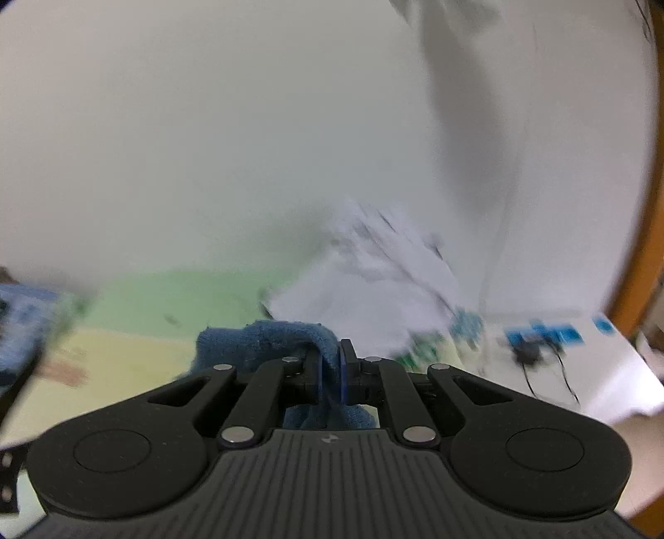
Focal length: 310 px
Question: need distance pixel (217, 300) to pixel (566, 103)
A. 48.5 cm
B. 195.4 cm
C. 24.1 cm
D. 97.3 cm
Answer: D

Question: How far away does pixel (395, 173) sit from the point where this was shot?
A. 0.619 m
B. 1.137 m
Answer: A

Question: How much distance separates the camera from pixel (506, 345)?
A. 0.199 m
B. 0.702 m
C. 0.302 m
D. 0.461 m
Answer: B

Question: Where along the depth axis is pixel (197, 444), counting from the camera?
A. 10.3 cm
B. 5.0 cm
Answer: B

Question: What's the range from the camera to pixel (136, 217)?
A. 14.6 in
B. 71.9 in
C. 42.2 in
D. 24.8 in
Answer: D

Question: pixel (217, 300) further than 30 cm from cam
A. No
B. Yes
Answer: B

